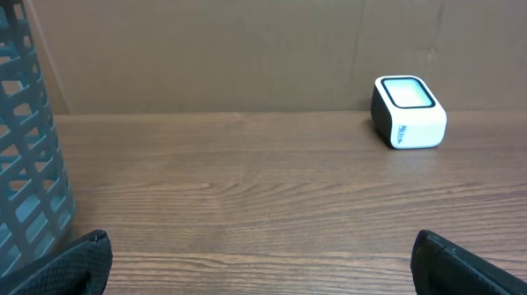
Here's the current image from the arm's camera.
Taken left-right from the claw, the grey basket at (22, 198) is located 18.4 cm to the left.
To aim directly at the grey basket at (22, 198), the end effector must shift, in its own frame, down.
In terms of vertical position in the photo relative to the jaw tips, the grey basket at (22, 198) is further up.
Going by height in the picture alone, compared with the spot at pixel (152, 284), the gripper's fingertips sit higher.
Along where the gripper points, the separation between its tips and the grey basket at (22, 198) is 11.2 cm.
